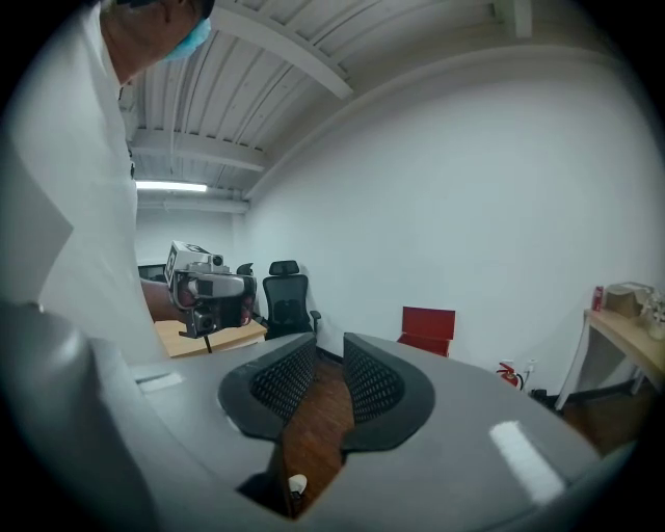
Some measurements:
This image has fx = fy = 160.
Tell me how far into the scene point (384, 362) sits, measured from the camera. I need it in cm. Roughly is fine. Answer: That's 7 cm.
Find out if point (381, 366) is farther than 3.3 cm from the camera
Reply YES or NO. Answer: YES.
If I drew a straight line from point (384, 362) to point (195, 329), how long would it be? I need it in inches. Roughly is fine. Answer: Straight line: 9 in.
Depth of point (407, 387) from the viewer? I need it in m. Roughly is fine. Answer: 0.05 m or so.
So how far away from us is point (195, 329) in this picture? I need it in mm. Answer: Maybe 152 mm.
